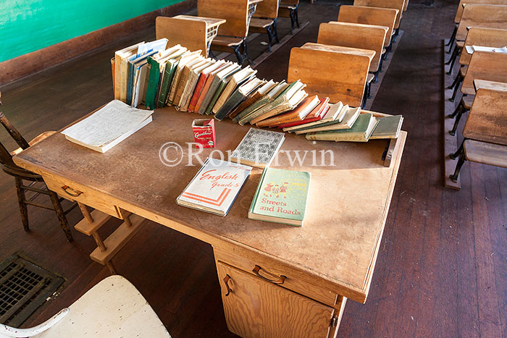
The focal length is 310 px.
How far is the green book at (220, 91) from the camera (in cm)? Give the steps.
Edges: (236, 65), (205, 113)
Physical span ≈ 27.4 cm
Span in pixels = √((236 - 205)² + (113 - 65)²) = 57 px
Distance = focal length · physical span / span in pixels = 310 · 27.4 / 57 = 149.0 cm
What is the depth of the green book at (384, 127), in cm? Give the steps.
Edges: (369, 139), (403, 117)
Physical span ≈ 16.6 cm
Span in pixels = √((403 - 369)² + (139 - 117)²) = 40 px
Distance = focal length · physical span / span in pixels = 310 · 16.6 / 40 = 128.7 cm
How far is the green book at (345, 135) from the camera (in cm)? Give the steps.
Edges: (306, 134), (371, 133)
Physical span ≈ 27.6 cm
Span in pixels = √((371 - 306)² + (134 - 133)²) = 65 px
Distance = focal length · physical span / span in pixels = 310 · 27.6 / 65 = 131.6 cm
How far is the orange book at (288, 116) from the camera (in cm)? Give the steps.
Edges: (257, 126), (318, 96)
Physical span ≈ 29.5 cm
Span in pixels = √((318 - 257)² + (126 - 96)²) = 68 px
Distance = focal length · physical span / span in pixels = 310 · 29.5 / 68 = 134.5 cm
